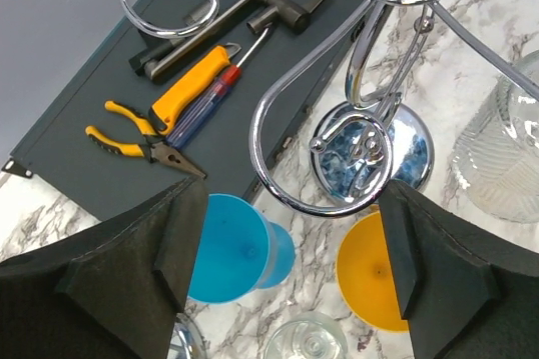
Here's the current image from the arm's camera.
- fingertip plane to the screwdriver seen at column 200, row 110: 23.9cm
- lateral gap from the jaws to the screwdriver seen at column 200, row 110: left: 12.1cm
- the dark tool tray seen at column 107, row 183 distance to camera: 45.8cm
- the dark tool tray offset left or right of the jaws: left: 23.0cm
